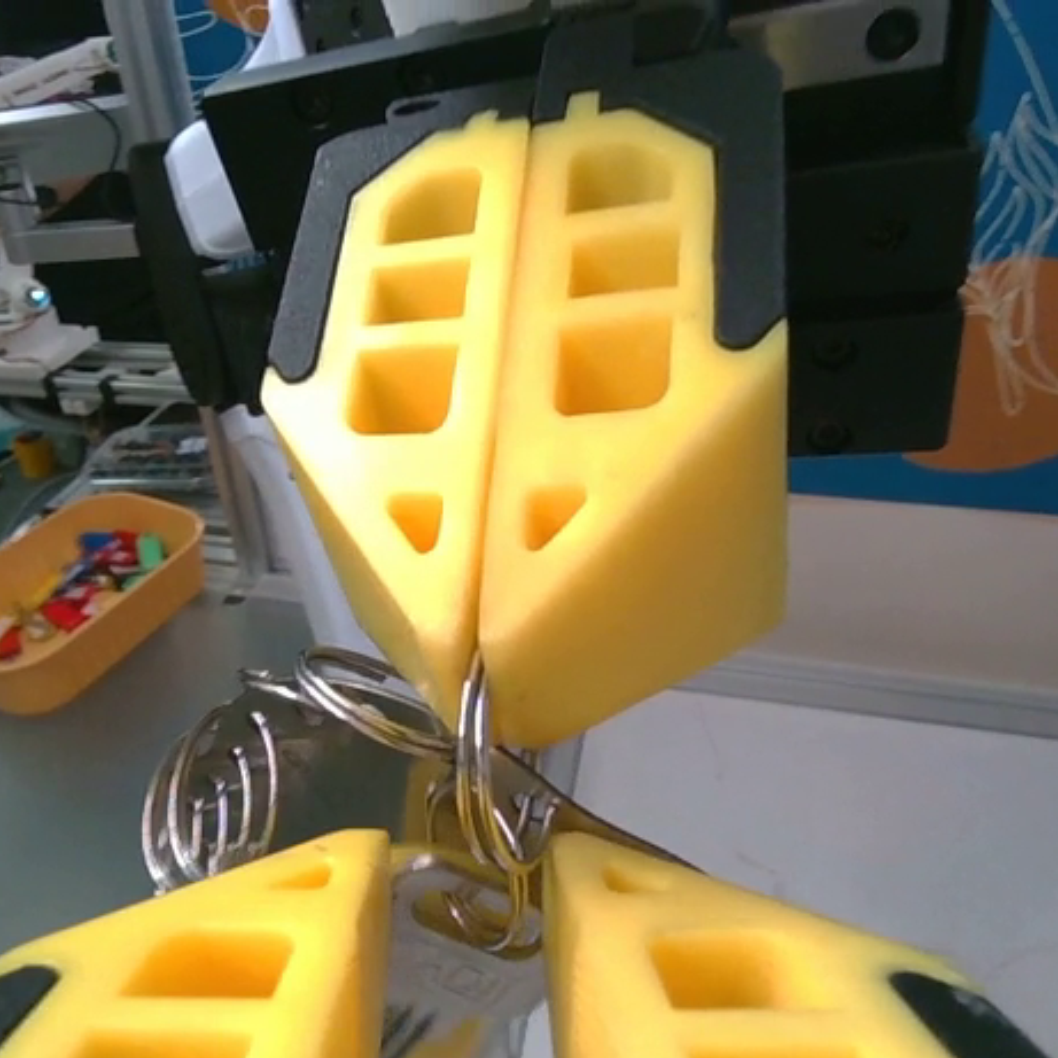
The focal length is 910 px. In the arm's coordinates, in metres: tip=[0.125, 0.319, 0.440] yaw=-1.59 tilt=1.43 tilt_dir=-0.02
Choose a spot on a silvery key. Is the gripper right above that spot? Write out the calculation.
Silvery key: pixel (450, 983)
Going straight down, the gripper lands at: (469, 873)
Error right in the image ≈ -0.002 m
Error up in the image ≈ -0.005 m
Image right, in the arm's axes = (cos(yaw), sin(yaw)) = (cos(-1.59), sin(-1.59)) = (-0.019, -1.000)
Image up, in the arm's axes = (-sin(yaw), cos(yaw)) = (1.000, -0.019)
Move = error right · image right + error up · image up = -0.002 · (-0.019, -1.000) + (-0.005) · (1.000, -0.019) = (-0.005, 0.002) m
New position = tip + move = (0.125, 0.319) + (-0.005, 0.002) = (0.120, 0.321) m
Length of the move = √((-0.005)² + 0.002²) = 0.005 m
Lined up (within 0.02 m)? 0.005 < 0.02, so yes
